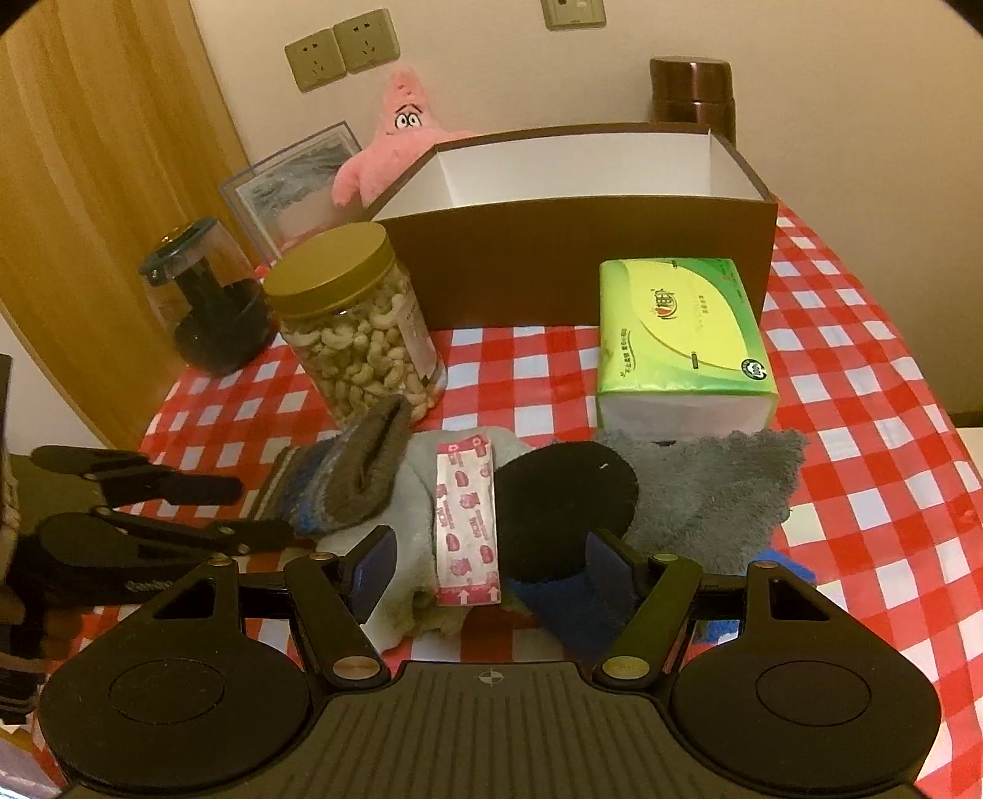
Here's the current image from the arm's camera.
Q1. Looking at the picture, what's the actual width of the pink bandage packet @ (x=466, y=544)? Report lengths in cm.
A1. Approximately 3.0 cm.

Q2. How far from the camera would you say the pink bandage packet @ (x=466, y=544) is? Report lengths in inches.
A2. 8.4 in.

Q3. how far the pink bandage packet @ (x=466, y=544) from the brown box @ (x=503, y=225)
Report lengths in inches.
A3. Around 9.2 in, point to point.

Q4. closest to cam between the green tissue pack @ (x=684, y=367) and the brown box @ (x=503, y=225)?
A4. It looks like the green tissue pack is nearer.

